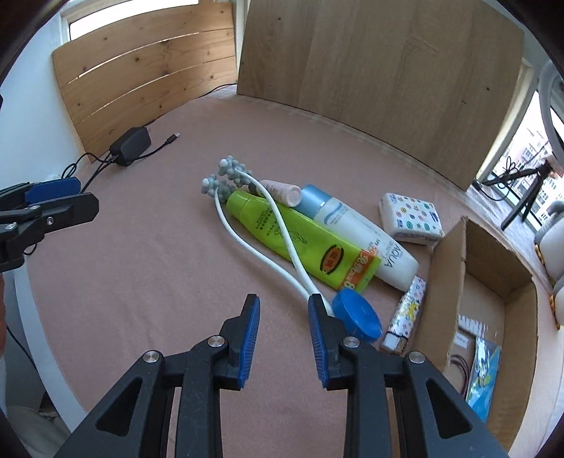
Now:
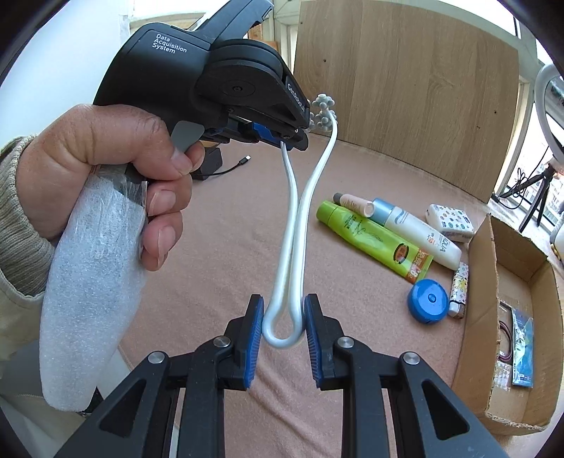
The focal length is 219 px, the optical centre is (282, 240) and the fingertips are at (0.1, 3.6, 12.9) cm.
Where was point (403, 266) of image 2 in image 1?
[333, 278]
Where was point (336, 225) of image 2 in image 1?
[247, 222]
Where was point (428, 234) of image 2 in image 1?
[371, 241]
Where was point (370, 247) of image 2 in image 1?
[288, 252]
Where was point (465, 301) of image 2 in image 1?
[410, 332]
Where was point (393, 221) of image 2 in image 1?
[323, 220]
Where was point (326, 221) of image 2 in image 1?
[237, 216]
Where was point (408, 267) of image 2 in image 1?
[340, 279]
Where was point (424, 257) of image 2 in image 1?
[366, 262]
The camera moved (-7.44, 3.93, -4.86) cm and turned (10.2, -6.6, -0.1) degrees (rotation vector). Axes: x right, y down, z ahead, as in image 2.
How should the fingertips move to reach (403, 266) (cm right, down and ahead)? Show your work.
Match in image 1: (333, 278)
Lens distortion: noticeable, but triangulation still works here
Corrected for the turn = (333, 278) rotated by (-10.2, 6.6, 0.1) degrees = (364, 322)
Shift in y = 322 - 266 = 56 px
Pixels from centre = 322 - 240 = 82 px
Depth = (focal length * move down - pixels from centre * move ahead) / shift = (219 * 3.93 - 82 * (-4.86)) / 56 = (860.67 - (-398.52)) / 56 = 1259.19 / 56 = 22.5 cm
Right of the camera: about 14.1 cm
Down from the camera: about 3.0 cm
From the fingertips = (right, down, depth) - fingertips = (14.1, 3.0, 22.5) - (0.1, 3.6, 12.9) = (14.0, -0.6, 9.6) cm
Would closing now pinch that exact spot? no
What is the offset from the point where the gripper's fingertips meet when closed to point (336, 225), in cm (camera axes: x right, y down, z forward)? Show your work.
Match in image 1: (247, 222)
Lens distortion: small
Corrected for the turn = (247, 222) rotated by (-10.2, 6.6, 0.1) degrees = (273, 261)
Shift in x = 273 - 336 = -63 px
Pixels from centre = 273 - 282 = -9 px
Depth = (focal length * move right - pixels from centre * move ahead) / shift = (219 * (-7.44) - (-9) * (-4.86)) / (-63) = (-1629.36 - 43.74) / (-63) = -1673.1 / (-63) = 26.6 cm
Right of the camera: about 6.7 cm
Down from the camera: about -1.9 cm
From the fingertips = (right, down, depth) - fingertips = (6.7, -1.9, 26.6) - (0.1, 3.6, 12.9) = (6.6, -5.5, 13.7) cm
Would closing now pinch that exact spot? no
